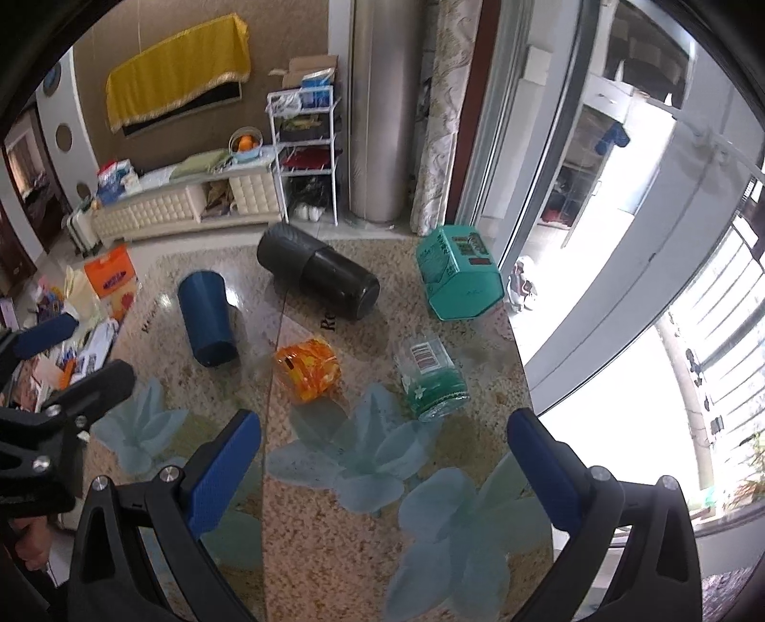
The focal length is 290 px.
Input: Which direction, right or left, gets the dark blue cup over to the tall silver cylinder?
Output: Right.
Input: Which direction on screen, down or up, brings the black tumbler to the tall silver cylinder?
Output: Up.
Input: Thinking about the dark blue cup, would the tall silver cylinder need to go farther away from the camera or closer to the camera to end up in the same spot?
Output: Closer.
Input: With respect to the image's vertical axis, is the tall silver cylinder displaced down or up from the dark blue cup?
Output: Up.
